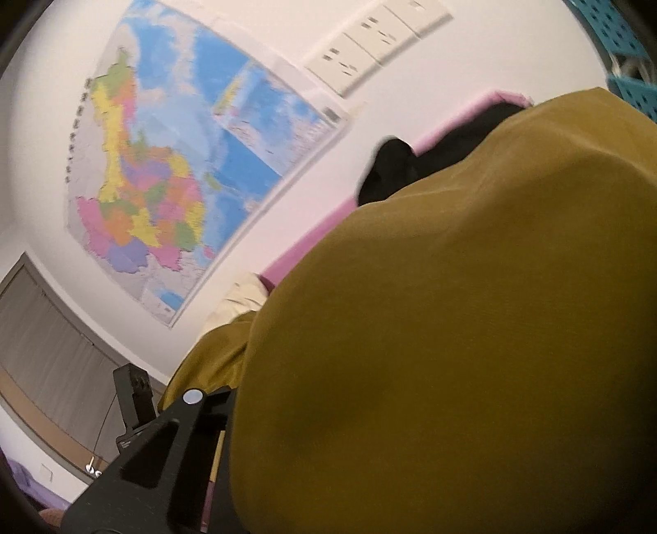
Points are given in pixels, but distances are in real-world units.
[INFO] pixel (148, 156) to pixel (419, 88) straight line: 56.1 centimeters
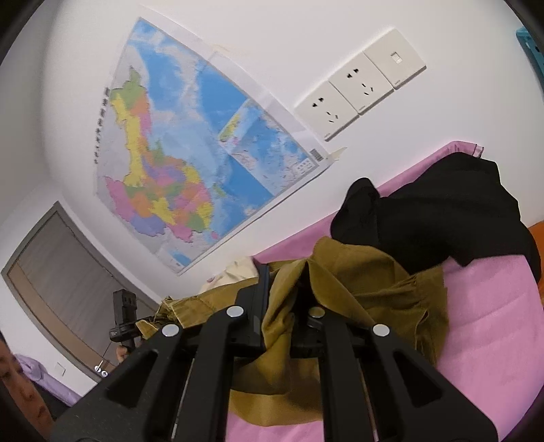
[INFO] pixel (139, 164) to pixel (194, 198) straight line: 23.5 centimeters
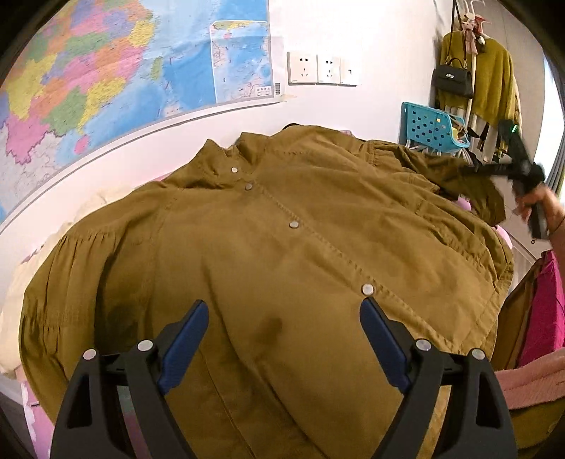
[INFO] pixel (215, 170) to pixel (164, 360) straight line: 33.0 centimeters
